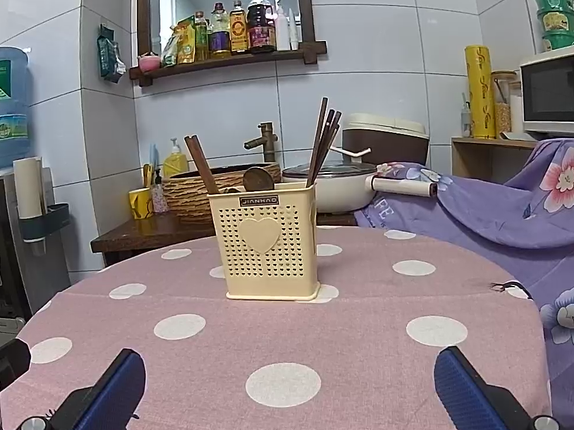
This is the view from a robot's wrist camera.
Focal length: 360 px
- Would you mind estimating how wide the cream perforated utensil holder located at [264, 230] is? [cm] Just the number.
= 13.5
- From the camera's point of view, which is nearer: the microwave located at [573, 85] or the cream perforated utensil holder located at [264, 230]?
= cream perforated utensil holder
